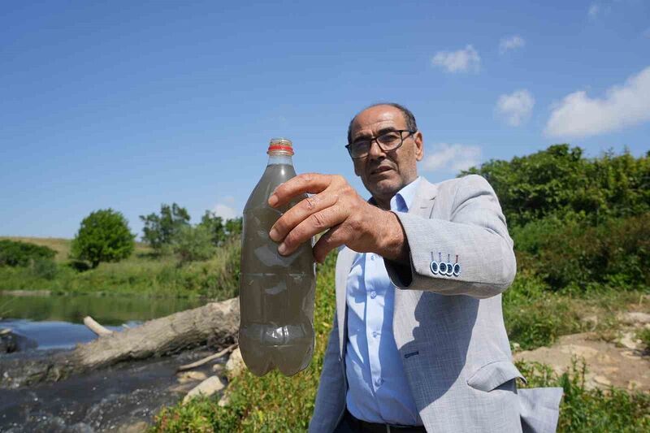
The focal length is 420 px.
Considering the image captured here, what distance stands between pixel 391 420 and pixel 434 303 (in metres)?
0.65

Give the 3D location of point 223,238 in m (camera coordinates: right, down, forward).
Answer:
(-8.25, 1.77, 34.28)

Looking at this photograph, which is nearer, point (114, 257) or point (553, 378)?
point (553, 378)

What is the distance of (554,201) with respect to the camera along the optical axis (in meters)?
15.0

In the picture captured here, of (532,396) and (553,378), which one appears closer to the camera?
(532,396)

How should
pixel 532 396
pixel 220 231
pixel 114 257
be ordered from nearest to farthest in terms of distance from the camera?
pixel 532 396 < pixel 220 231 < pixel 114 257

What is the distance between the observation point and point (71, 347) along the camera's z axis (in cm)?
1203

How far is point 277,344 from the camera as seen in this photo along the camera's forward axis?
5.04ft

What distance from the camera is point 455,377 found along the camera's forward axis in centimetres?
176

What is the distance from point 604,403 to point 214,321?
836 cm

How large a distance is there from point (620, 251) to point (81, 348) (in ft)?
40.2

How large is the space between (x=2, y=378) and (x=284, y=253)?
32.5ft

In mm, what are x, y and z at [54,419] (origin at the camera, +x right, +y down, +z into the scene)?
(-4216, 3160, 6594)

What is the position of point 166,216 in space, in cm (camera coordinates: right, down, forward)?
(-2289, 0, 6138)

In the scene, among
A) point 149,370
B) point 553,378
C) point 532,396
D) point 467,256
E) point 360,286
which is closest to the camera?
point 467,256

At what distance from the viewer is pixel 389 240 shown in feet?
4.26

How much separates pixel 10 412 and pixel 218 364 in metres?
3.76

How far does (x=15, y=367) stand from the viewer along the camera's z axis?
8.52 meters

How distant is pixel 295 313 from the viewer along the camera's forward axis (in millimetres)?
1564

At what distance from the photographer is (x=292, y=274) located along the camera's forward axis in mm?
1474

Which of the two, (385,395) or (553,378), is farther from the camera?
(553,378)

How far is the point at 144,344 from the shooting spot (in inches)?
382

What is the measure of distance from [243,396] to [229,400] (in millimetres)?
177
